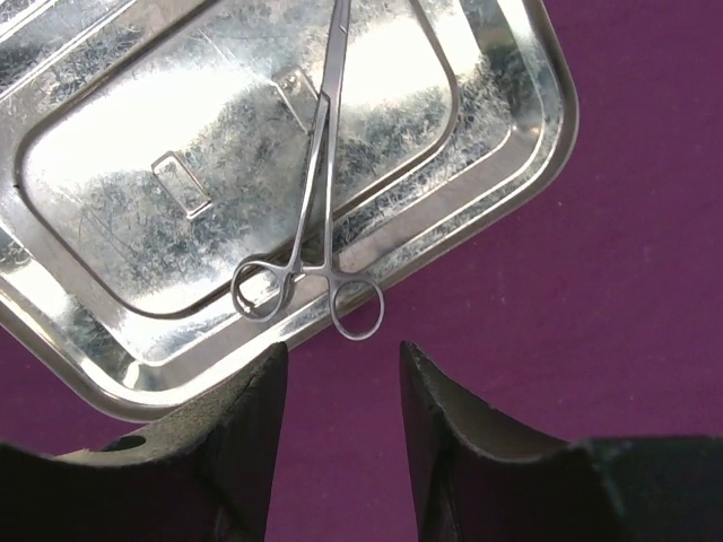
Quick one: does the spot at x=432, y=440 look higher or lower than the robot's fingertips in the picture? lower
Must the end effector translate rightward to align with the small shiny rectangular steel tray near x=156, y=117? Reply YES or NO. NO
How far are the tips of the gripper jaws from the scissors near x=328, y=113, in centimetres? ~9.3cm
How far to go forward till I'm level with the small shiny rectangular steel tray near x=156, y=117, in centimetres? ~7.8cm
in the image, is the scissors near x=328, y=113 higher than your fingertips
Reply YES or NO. YES
